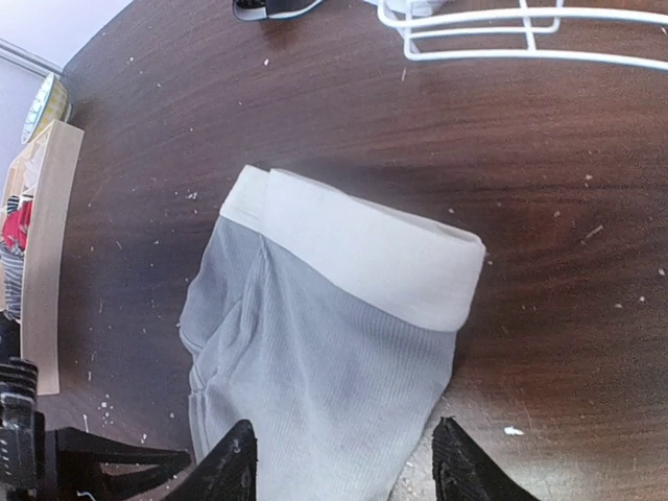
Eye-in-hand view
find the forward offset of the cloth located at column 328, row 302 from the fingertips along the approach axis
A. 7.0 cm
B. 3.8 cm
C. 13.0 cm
A
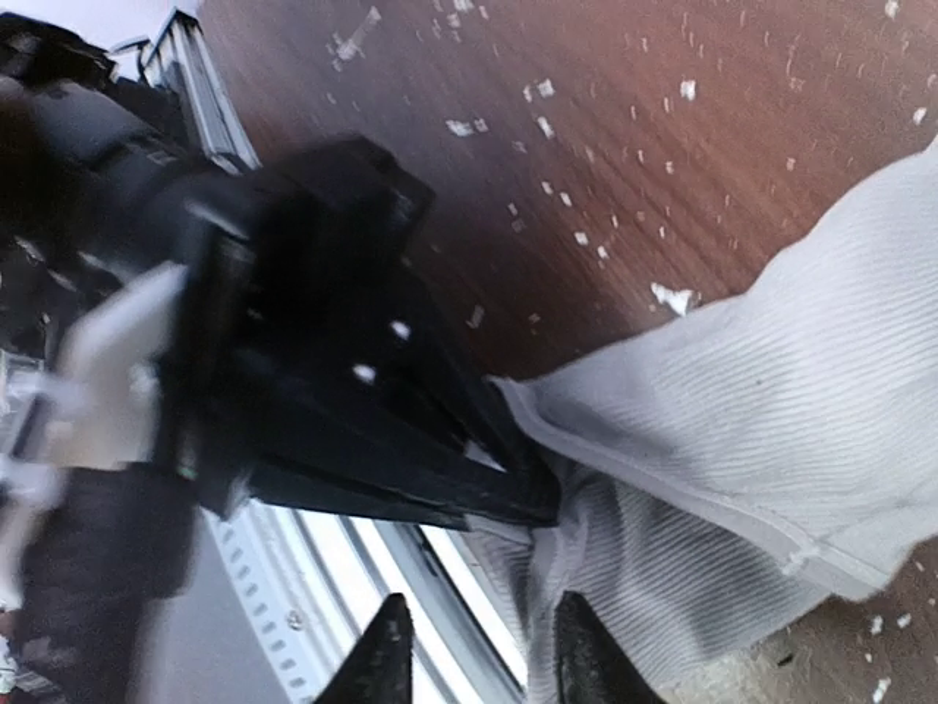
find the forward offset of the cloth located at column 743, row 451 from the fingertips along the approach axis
1.8 cm.
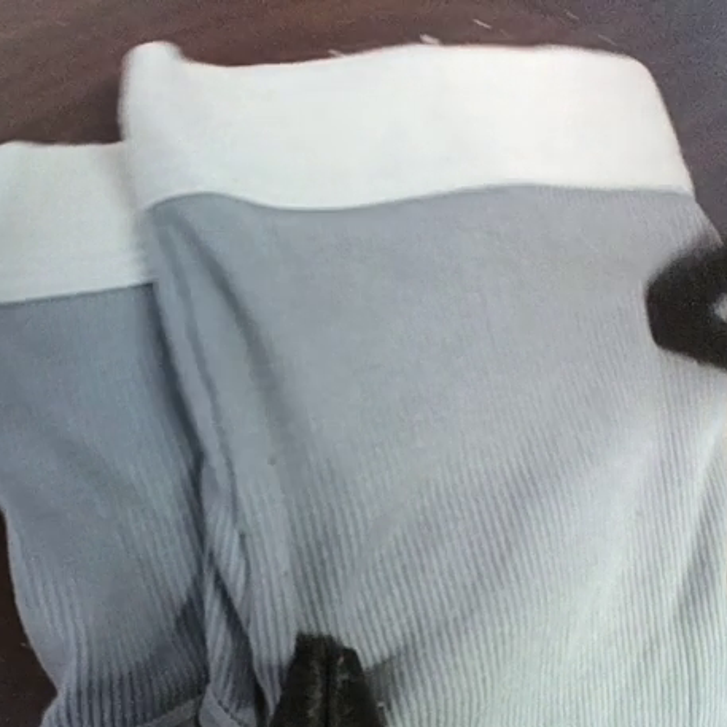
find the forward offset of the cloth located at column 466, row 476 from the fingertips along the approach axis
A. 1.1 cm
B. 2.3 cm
B
